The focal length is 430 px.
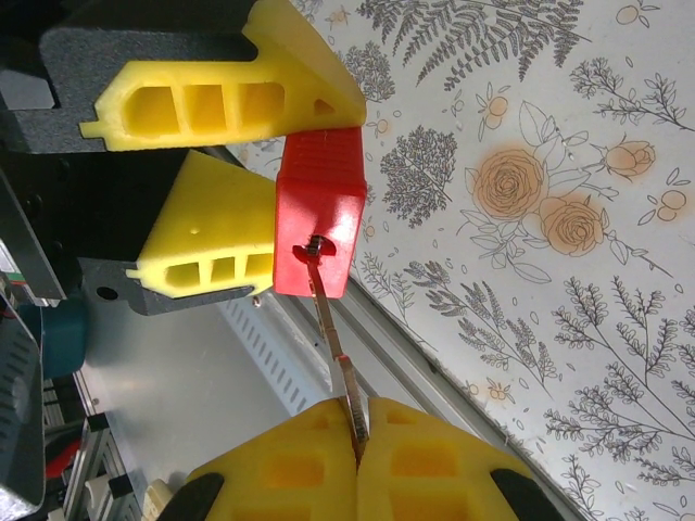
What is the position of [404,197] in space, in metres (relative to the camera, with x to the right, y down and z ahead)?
(0.035, -0.041, 0.278)

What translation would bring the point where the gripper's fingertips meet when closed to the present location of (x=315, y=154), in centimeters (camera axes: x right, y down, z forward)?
(-1.0, -6.1, 0.7)

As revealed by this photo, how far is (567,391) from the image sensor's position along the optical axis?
0.21 metres

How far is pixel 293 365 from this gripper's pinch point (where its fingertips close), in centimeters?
27.6

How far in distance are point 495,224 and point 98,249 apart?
19.4 centimetres

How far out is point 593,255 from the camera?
0.20 m

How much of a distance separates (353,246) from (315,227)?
0.01m

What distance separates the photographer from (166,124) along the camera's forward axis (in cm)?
9.4

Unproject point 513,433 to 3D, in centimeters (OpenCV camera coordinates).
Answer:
(9.0, 9.6, 23.4)

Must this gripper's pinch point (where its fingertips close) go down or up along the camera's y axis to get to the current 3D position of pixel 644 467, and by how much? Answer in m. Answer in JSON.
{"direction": "down", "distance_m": 0.060}

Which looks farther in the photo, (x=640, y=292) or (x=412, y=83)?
(x=412, y=83)

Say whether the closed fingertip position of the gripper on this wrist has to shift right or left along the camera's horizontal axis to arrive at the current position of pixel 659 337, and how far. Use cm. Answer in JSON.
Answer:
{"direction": "right", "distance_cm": 13.7}

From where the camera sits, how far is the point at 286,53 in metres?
0.09

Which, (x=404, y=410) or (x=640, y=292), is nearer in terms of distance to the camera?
(x=404, y=410)

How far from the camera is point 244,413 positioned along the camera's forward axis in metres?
0.41

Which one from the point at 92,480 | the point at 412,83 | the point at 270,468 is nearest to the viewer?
the point at 270,468

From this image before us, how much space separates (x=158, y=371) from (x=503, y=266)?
0.47 metres

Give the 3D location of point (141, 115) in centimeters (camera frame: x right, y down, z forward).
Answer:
(-4.5, -3.1, 9.1)

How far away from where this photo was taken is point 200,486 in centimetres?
6.0

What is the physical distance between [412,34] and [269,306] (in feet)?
0.80

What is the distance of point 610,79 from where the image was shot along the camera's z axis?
19.7cm

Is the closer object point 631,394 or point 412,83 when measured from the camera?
point 631,394

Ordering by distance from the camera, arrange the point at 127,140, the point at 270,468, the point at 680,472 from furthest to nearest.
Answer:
the point at 680,472, the point at 127,140, the point at 270,468

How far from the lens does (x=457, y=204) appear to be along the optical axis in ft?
0.83

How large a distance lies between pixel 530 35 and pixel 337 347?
212 millimetres

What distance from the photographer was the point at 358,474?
0.207 ft
